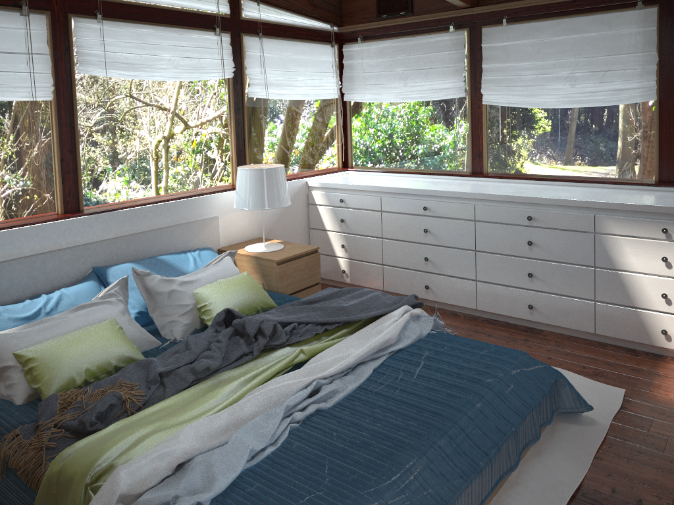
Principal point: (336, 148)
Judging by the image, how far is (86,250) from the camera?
335 cm

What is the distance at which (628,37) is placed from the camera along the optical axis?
3.86 meters

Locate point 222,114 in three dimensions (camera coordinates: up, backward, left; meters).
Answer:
(0.26, -4.36, 0.87)

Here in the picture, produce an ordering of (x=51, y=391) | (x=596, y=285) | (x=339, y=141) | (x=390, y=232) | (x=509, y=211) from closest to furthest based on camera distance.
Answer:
1. (x=51, y=391)
2. (x=596, y=285)
3. (x=509, y=211)
4. (x=390, y=232)
5. (x=339, y=141)

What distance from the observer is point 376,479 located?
183 centimetres

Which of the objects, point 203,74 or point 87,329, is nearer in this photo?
point 87,329

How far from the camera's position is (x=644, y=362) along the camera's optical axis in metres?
3.24

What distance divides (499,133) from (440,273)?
4.01ft

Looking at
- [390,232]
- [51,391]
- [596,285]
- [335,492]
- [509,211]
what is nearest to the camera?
[335,492]

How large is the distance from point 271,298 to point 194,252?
612 millimetres

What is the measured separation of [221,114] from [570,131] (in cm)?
260

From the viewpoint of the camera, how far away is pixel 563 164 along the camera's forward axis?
14.0 feet

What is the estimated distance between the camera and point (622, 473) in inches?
90.1

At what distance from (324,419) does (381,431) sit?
0.75ft

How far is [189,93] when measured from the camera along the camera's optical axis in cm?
411

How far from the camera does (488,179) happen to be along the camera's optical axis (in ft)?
14.8

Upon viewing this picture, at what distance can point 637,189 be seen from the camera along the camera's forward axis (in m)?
3.85

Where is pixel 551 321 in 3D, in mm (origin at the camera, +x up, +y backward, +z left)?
(-1114, -3686, -1379)

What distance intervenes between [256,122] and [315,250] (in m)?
1.20

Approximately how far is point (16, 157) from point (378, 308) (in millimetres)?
2173

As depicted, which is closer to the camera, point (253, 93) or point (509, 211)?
point (509, 211)

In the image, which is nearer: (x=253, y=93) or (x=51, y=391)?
(x=51, y=391)

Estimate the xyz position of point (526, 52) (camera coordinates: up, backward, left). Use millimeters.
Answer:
(716, -4301, -1422)
